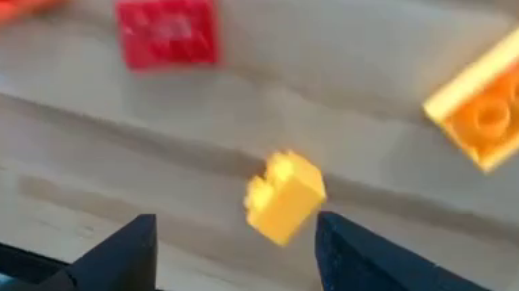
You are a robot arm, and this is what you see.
**Question:** How much should the hand move up or down, in its own frame, to line up with the red block at [168, 26], in cm?
**Answer:** 4.1 cm up

**Question:** How far laterally do the gripper fingers have to travel to be aligned with the red block at [168, 26], in cm?
**Answer:** 2.4 cm left

**Question:** From the jaws, how far left or right is the small yellow block at [283, 194], in cm?
**Answer:** 2.6 cm right

**Question:** How far is it, along the gripper's heading, from the fingertips to the small yellow block at [283, 194], in cm?
**Answer:** 7.9 cm

